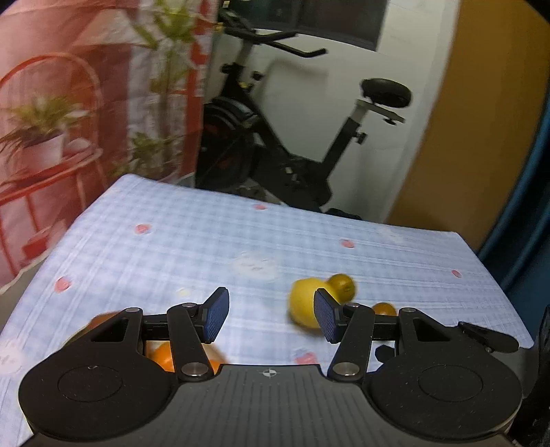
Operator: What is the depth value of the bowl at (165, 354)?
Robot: ~19 centimeters
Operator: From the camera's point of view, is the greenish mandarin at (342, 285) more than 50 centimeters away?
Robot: nope
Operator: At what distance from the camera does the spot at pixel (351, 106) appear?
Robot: ~112 centimeters
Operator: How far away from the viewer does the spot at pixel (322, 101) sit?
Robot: ~117 centimeters
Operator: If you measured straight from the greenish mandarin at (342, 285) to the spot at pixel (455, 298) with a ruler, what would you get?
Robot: ~27 centimeters
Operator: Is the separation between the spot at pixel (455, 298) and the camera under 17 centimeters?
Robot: nope
